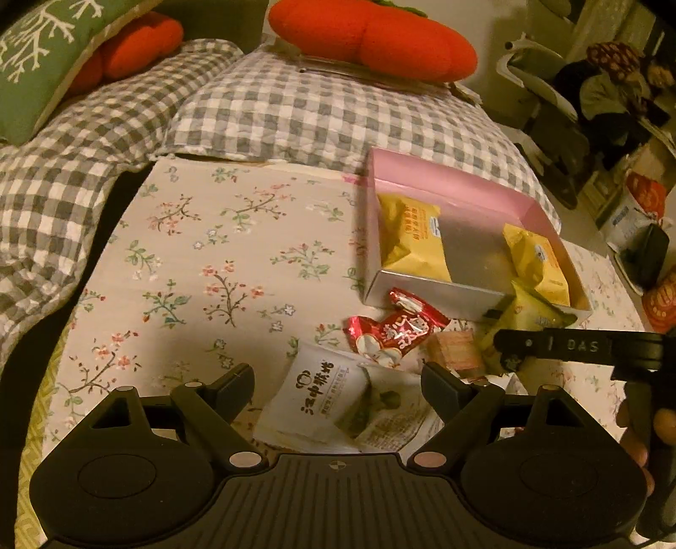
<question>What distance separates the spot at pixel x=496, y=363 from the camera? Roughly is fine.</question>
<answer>It's roughly 23 cm from the lens.</answer>
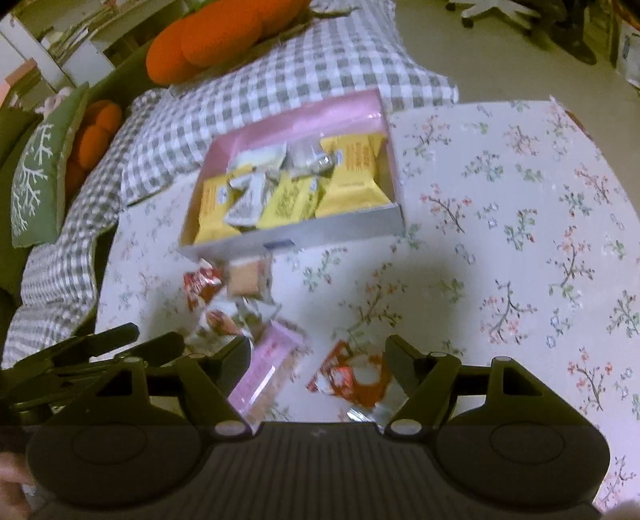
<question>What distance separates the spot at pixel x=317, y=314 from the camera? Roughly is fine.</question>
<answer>It's roughly 27 cm from the lens.</answer>
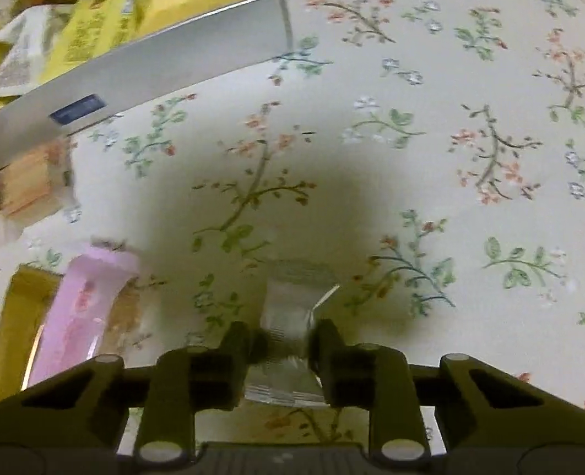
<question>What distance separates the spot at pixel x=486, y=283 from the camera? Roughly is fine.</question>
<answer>It's roughly 17 cm from the lens.</answer>
